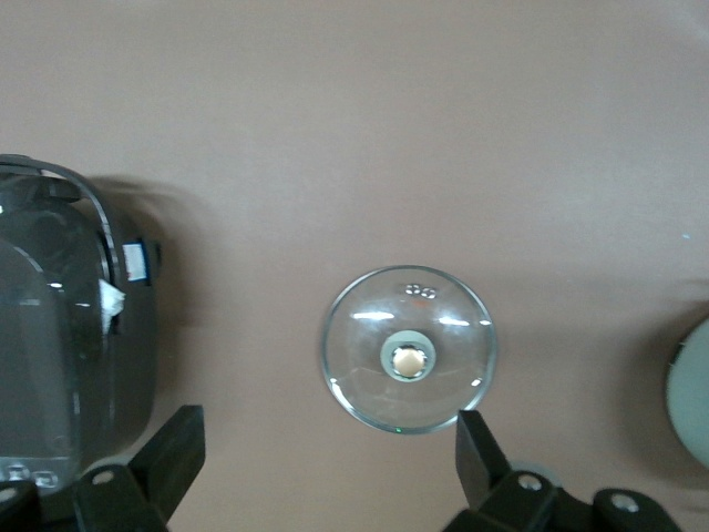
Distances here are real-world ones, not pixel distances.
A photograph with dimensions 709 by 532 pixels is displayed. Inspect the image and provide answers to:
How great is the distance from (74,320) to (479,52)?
0.58 m

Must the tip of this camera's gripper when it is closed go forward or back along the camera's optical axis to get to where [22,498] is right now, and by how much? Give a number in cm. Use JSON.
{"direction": "back", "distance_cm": 6.9}

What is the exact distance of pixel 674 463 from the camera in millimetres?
591

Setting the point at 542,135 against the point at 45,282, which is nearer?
the point at 45,282

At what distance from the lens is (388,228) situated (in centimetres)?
58.9

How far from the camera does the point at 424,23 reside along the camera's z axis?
56.4 cm

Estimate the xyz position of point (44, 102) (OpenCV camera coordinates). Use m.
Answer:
(-0.443, -0.238, 0.602)

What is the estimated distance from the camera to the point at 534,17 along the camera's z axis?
0.56 meters

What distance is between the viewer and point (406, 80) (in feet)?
1.87

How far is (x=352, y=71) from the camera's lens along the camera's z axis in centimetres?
57.4

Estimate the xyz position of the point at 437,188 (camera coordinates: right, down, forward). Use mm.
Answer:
(107, -111, 581)

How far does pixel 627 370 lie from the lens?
1.918ft

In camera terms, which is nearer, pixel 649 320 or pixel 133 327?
pixel 133 327

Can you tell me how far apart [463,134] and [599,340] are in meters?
0.34

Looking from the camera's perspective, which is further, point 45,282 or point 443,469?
point 443,469

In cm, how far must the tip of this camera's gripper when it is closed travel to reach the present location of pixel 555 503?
8.7

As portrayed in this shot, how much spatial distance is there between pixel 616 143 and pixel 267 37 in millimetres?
487

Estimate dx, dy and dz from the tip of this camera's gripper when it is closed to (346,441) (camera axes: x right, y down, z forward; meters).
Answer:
(-0.007, 0.184, 0.454)

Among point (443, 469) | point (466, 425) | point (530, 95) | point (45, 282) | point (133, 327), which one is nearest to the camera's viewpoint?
point (466, 425)

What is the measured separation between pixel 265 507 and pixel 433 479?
9.96 inches

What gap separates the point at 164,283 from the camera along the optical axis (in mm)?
615

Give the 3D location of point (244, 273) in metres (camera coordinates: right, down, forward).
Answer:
(-0.161, 0.003, 0.607)

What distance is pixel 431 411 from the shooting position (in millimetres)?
606

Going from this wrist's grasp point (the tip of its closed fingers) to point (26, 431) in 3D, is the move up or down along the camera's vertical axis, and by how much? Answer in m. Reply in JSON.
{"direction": "down", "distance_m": 0.106}

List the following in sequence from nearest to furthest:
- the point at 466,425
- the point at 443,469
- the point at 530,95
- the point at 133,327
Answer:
the point at 466,425
the point at 133,327
the point at 530,95
the point at 443,469

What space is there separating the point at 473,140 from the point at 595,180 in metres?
0.17

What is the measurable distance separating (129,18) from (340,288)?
47.3 centimetres
